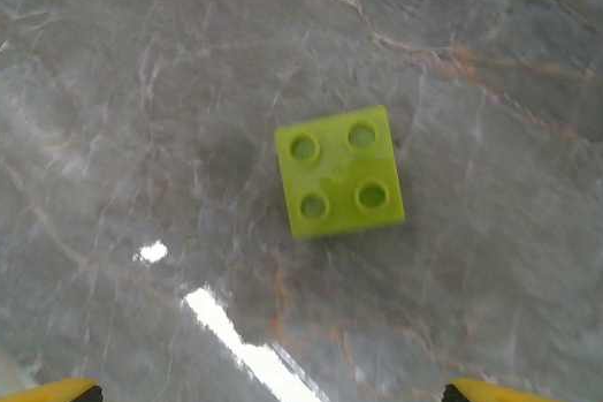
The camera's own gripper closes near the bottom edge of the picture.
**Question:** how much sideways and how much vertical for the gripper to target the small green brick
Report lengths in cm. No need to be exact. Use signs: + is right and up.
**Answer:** [2, 3]

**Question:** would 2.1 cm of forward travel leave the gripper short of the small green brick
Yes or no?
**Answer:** Yes.

